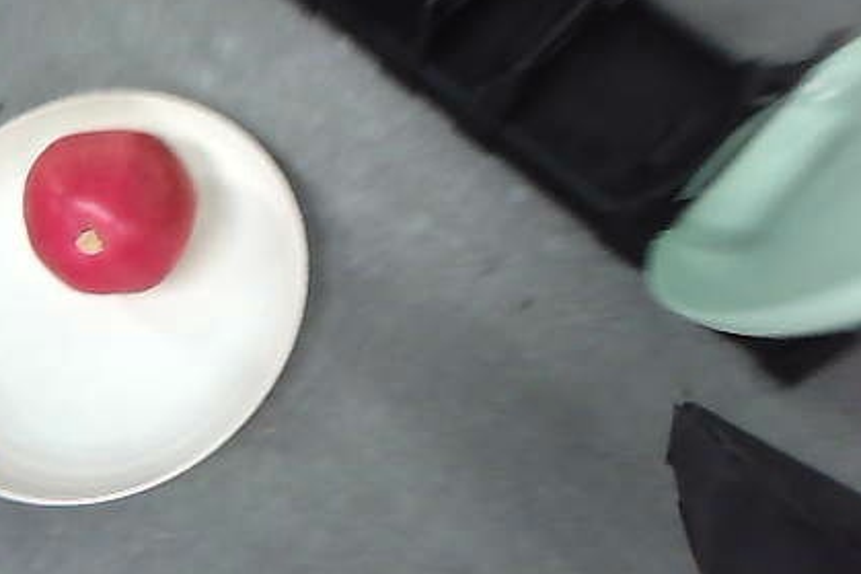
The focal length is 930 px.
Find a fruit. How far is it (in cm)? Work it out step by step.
Pixel: (107, 212)
Opposite edges: (23, 211), (194, 211)
Apparent span = 194 - 23 = 171 px
Actual span ≈ 7.4 cm
Depth = focal length · actual span / apparent span = 930 · 7.4 / 171 = 40.2 cm
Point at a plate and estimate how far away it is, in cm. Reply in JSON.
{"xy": [167, 383], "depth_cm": 44.0}
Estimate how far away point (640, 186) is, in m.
0.44
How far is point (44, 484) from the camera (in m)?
0.42
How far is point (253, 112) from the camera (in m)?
0.49
